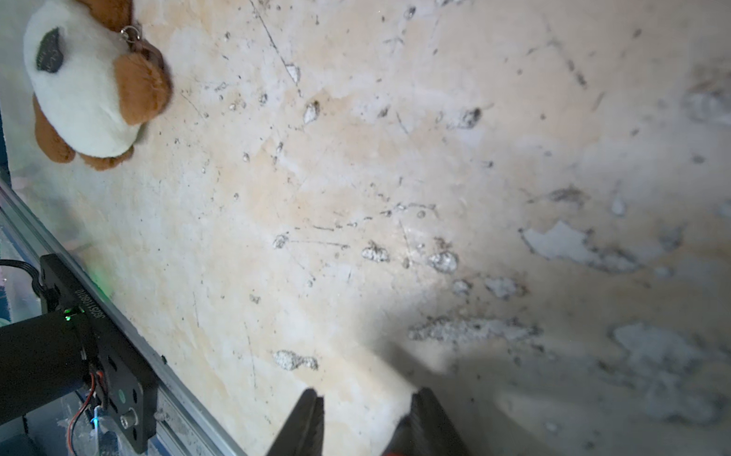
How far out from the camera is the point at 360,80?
10.0 centimetres

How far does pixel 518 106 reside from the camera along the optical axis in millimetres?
79

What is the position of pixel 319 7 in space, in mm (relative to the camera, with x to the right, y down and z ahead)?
(-16, -69, 104)

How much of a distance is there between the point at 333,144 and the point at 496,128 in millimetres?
53

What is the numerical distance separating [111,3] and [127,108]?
0.171ft

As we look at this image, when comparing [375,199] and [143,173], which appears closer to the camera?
[375,199]

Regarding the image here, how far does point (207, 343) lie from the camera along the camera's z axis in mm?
176

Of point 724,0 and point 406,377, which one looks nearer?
point 724,0

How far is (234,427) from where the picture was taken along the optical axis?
0.175 meters

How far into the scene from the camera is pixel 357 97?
102 mm

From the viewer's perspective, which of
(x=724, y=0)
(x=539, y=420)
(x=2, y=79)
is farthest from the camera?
(x=2, y=79)

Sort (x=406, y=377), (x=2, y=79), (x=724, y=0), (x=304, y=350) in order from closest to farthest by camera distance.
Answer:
1. (x=724, y=0)
2. (x=406, y=377)
3. (x=304, y=350)
4. (x=2, y=79)

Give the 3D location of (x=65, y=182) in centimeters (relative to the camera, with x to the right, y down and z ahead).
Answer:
(-25.4, -3.6, 25.7)

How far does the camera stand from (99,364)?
243 millimetres

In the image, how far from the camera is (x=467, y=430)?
0.101 metres

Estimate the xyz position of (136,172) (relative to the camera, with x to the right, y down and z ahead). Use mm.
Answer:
(-141, -32, 189)

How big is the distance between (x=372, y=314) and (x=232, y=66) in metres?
0.111

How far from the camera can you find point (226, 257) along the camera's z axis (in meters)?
0.153

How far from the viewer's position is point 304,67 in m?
0.111

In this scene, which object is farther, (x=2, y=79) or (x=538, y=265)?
(x=2, y=79)

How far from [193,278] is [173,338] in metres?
0.054

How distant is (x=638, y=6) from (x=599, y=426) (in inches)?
3.58

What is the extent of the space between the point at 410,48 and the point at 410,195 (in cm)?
4.0
